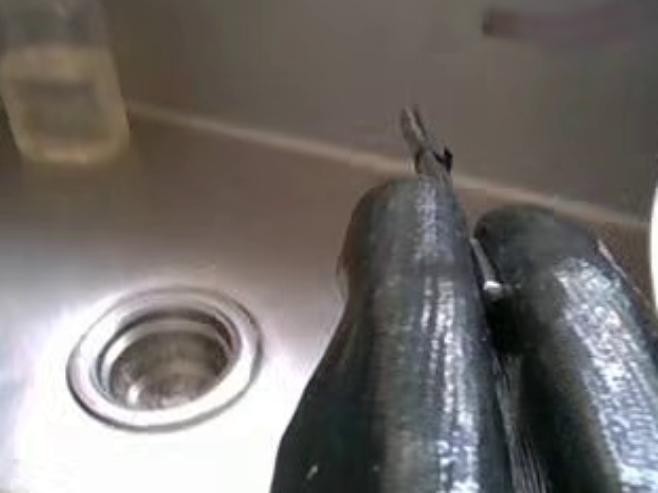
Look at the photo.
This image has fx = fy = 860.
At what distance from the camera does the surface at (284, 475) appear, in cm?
6.1 cm

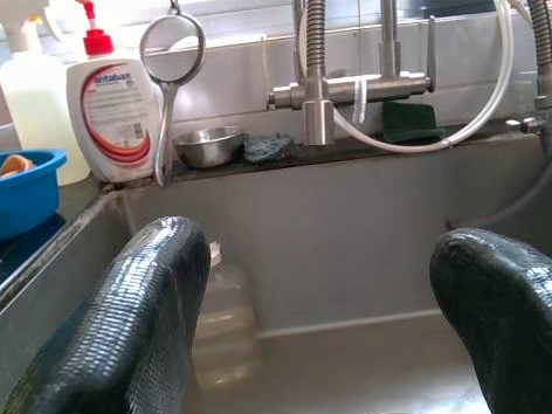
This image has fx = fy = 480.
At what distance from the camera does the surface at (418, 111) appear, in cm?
55.0 cm

